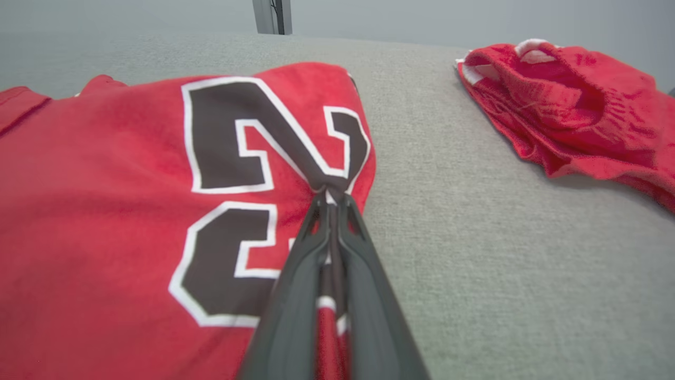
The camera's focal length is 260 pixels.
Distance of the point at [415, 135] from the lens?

17.0 centimetres

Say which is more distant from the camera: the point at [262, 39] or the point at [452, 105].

the point at [262, 39]

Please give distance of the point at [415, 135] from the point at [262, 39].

20.1 centimetres

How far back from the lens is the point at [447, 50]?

28.7 centimetres

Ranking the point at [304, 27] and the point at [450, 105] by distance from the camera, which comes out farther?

the point at [304, 27]

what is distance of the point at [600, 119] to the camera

13.6 centimetres

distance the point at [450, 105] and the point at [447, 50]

13.3 centimetres

